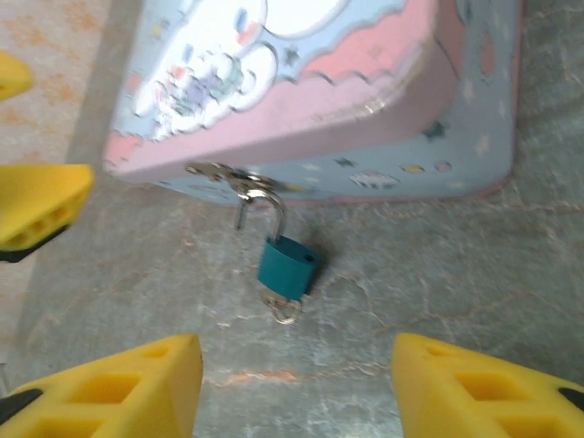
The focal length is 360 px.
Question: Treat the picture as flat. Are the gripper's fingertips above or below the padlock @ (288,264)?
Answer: The gripper's fingertips appear below the padlock @ (288,264) in the picture.

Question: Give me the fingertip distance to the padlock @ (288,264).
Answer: I estimate 0.062 m.

